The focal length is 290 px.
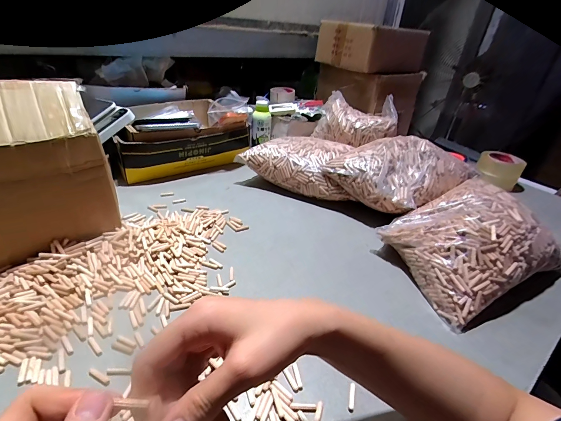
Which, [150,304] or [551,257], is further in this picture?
[551,257]

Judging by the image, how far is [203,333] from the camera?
0.633 feet

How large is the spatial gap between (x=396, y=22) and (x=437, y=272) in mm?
1495

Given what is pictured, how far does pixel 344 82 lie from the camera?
107.8cm

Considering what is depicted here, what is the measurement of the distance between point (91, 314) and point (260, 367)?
32.8 centimetres

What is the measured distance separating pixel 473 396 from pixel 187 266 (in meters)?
0.393

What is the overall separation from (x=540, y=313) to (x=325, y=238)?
361 mm

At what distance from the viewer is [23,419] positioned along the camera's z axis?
16.1 centimetres

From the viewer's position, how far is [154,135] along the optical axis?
66.2 centimetres

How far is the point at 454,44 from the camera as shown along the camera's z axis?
2.305 metres

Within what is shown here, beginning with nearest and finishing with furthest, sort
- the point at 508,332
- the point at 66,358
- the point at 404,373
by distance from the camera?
the point at 404,373
the point at 66,358
the point at 508,332

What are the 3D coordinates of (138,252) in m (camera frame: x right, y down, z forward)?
(-0.233, 0.070, 0.480)

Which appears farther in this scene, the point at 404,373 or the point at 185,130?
the point at 185,130

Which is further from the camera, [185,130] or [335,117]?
[335,117]

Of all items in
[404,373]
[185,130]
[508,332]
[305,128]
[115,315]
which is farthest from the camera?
[305,128]

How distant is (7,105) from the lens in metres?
0.394

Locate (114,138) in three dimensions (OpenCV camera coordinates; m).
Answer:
(-0.370, -0.160, 0.650)

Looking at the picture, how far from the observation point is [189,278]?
45.6 cm

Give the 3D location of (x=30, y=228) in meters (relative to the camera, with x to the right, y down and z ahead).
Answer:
(-0.371, 0.027, 0.433)

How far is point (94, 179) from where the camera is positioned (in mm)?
459

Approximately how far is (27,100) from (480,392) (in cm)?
63.5

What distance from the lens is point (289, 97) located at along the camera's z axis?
1.045m

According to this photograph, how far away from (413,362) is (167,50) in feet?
3.275
